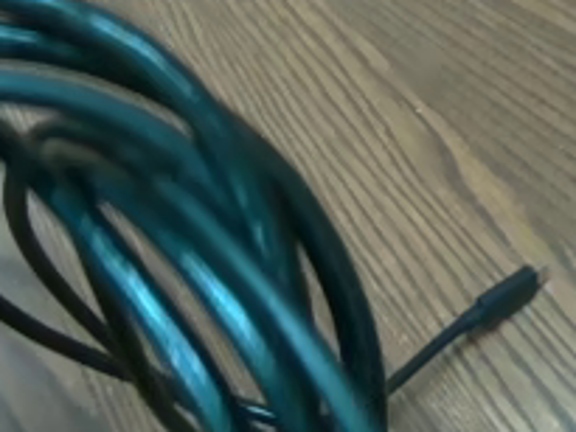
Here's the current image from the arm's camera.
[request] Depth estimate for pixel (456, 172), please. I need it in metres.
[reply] 0.342 m.
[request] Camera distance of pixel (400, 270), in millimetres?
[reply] Roughly 323 mm.
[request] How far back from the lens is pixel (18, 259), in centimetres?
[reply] That's 38.0 cm.
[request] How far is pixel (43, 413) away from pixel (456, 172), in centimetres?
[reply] roughly 16.9 cm
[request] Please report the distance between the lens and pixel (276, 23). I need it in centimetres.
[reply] 42.5 cm.
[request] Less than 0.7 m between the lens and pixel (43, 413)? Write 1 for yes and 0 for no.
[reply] 1
